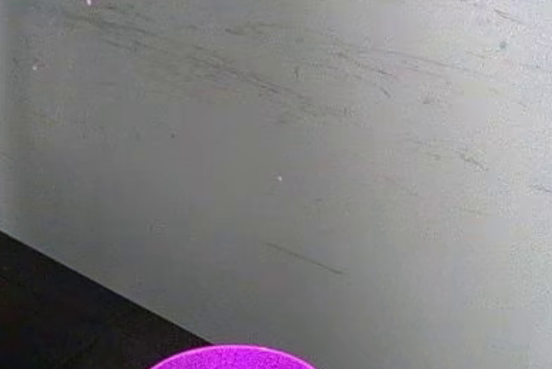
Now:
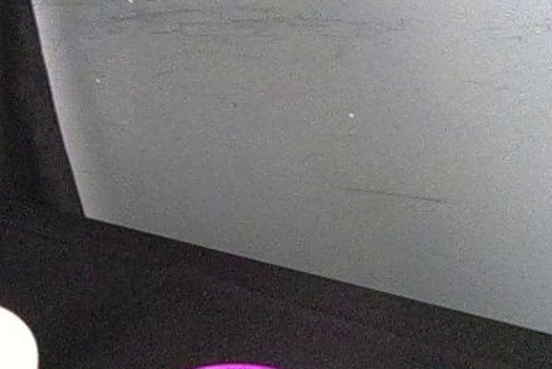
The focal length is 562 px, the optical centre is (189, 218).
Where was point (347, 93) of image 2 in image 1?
[281, 157]
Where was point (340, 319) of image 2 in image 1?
out of view
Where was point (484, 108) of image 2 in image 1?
[394, 206]
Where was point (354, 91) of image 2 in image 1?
[287, 158]
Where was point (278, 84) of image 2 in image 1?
[218, 130]
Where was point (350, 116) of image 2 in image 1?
[278, 178]
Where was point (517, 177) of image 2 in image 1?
[407, 270]
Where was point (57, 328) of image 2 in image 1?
out of view
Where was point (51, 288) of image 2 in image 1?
out of view
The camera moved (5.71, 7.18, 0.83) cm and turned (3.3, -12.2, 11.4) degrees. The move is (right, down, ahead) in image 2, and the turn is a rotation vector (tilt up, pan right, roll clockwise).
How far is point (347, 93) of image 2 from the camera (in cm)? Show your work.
In image 1: (281, 157)
Lens distortion: small
Corrected for the turn = (281, 157) rotated by (-3.3, 12.2, -11.4) degrees = (397, 157)
Parallax in y = 157 - 93 = 64 px
Pixels from centre = 157 - 218 = -61 px
Depth = (focal length * move down - pixels from centre * move ahead) / parallax = (562 * 7.18 - (-61) * 0.83) / 64 = (4035.16 - (-50.63)) / 64 = 4085.79 / 64 = 63.8 cm
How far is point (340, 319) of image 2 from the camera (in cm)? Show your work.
In image 1: out of view, so can't triangulate
Depth by eye ≈ 34.1 cm
